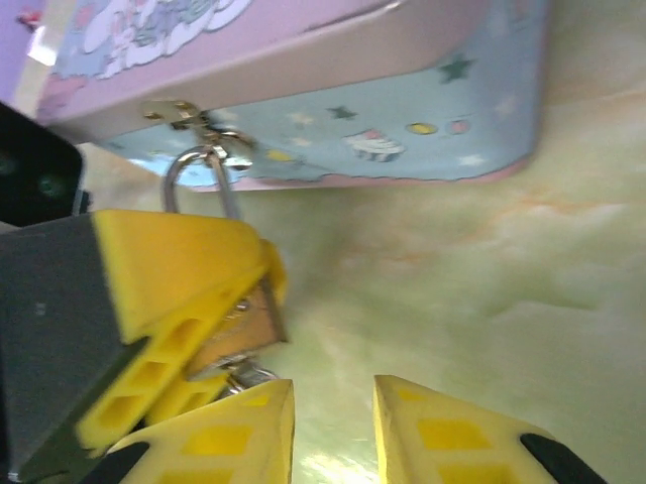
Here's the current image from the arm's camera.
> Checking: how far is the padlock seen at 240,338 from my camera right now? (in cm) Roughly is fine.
10 cm.
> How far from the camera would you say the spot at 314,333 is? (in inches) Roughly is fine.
6 in.
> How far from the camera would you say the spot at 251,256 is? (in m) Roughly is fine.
0.10 m.
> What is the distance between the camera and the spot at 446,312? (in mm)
124 mm.
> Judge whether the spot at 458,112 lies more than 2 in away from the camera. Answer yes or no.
Yes.
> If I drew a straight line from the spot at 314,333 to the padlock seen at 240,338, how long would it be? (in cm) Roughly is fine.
5 cm.
